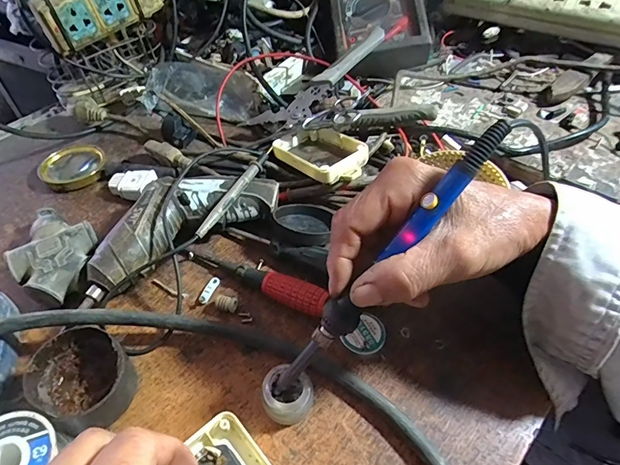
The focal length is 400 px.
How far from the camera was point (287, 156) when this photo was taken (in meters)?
0.401

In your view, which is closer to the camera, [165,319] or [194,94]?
[165,319]

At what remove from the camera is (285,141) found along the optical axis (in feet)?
1.429

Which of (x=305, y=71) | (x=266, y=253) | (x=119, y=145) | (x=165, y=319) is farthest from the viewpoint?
(x=305, y=71)

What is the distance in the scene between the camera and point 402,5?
0.513 m

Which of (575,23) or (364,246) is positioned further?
(575,23)

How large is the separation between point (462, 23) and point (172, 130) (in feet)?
1.440

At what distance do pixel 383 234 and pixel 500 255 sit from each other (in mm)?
66

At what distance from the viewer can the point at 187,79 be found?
0.496 m

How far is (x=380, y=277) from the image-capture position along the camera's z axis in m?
0.219

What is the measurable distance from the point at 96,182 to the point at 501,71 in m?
0.490

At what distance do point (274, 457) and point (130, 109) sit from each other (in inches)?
17.13

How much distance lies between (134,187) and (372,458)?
31.5cm

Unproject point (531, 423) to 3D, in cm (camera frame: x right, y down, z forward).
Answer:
(14.3, 12.4, 27.2)

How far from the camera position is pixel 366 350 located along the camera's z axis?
0.954 ft

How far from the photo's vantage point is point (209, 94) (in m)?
0.490

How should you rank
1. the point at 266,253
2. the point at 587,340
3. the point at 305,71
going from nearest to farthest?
the point at 587,340
the point at 266,253
the point at 305,71

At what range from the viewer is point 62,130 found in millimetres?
478

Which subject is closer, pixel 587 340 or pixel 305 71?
pixel 587 340

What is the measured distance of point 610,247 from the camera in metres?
0.243

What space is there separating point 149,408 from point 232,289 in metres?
0.107

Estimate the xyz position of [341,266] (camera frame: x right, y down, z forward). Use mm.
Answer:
(18, 20, 239)

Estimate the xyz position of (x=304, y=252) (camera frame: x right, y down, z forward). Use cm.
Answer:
(-0.5, 1.7, 33.3)
